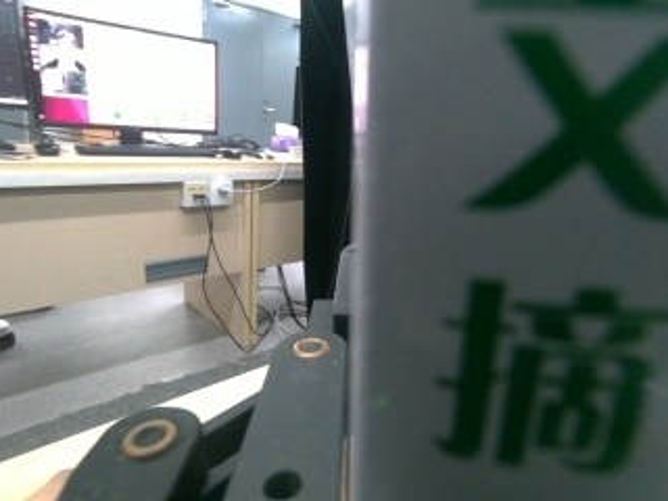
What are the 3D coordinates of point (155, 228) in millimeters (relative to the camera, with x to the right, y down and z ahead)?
(-570, -70, 1508)

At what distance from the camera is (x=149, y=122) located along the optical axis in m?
1.745

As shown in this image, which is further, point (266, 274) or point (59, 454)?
point (266, 274)

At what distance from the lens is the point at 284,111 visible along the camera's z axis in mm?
4621

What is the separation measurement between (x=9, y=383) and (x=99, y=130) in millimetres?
896

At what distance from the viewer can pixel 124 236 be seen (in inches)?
57.43

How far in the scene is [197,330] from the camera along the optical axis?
77.99 inches

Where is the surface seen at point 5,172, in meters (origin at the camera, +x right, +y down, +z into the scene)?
(-0.826, -0.198, 1.211)

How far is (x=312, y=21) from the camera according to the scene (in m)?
1.422

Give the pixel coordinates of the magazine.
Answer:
[566,251]

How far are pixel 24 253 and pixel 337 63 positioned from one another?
1071mm

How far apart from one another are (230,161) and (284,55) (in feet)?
10.674

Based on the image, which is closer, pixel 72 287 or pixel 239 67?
pixel 72 287

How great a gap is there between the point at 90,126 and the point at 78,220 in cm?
46.1

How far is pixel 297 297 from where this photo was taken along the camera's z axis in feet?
6.951

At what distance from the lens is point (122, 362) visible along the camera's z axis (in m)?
1.716

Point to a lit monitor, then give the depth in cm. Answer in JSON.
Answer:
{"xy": [124, 72], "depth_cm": 165.5}

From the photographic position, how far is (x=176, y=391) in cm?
156.0

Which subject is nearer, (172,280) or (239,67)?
(172,280)
